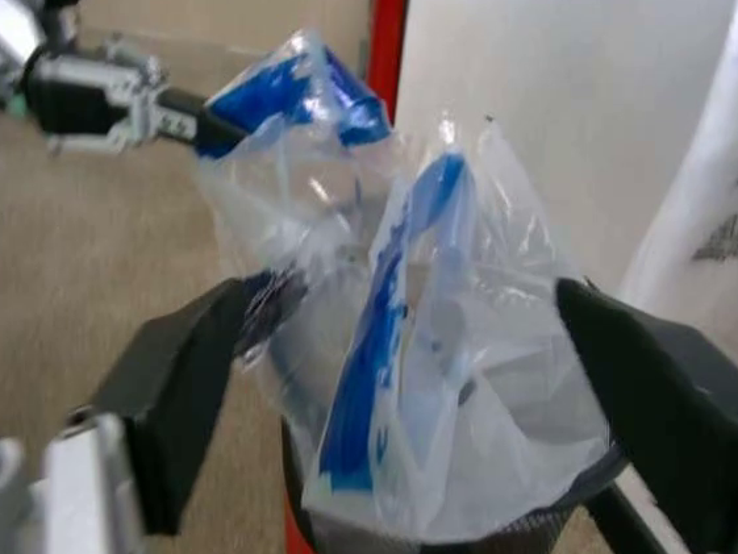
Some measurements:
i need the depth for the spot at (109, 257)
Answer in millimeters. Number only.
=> 730
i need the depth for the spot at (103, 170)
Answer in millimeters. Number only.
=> 961
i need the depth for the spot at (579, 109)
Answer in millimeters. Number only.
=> 513
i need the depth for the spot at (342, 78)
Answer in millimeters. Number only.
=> 299
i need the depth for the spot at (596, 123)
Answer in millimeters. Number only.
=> 492
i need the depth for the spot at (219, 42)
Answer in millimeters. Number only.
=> 1923
